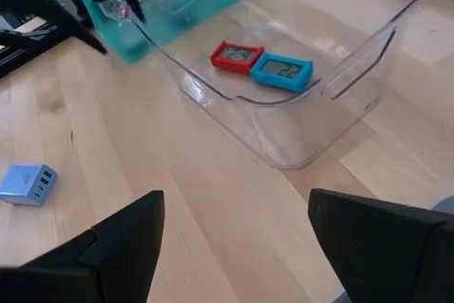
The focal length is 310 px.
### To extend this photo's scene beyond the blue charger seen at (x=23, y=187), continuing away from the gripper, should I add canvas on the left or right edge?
Left.

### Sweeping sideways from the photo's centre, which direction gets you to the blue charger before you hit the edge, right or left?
Left.

